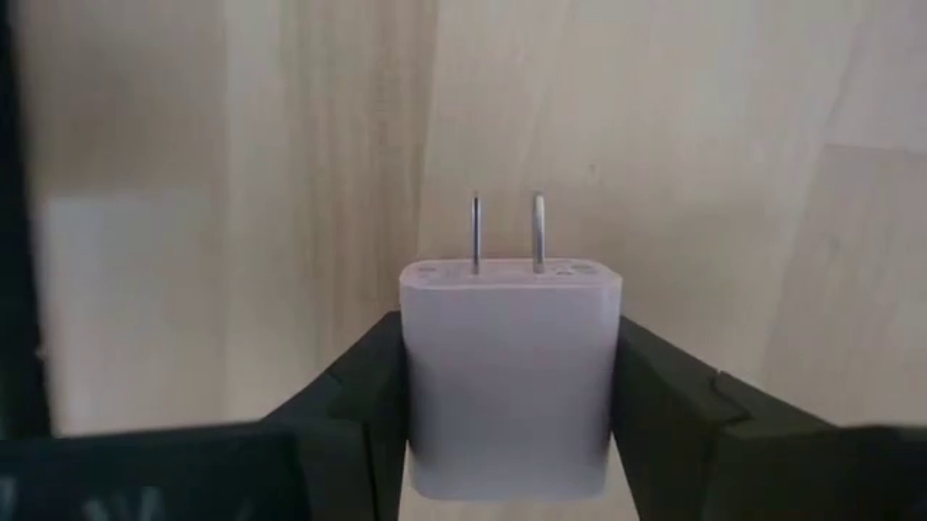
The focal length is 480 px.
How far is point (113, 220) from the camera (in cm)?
11.6
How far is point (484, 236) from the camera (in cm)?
11.5
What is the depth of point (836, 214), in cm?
11.3
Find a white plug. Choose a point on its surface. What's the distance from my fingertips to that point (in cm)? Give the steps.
Where the fingertips would meet: pixel (511, 342), depth ≈ 10.9 cm
White plug: pixel (510, 319), depth ≈ 8.6 cm
Ahead = object depth - fingertip depth = 8.6 - 10.9 = -2.3 cm
Right of the fingertips ≈ -0.2 cm
Down from the fingertips ≈ -0.8 cm
Total distance = √(ahead² + right² + down²) = √((-2.3)² + (-0.2)² + (-0.8)²) = 2.4 cm
